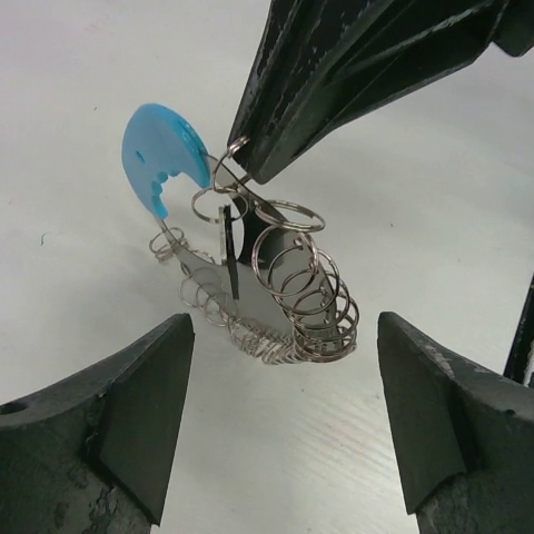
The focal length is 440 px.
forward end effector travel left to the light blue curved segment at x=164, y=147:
60 mm.
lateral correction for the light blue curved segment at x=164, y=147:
Left.
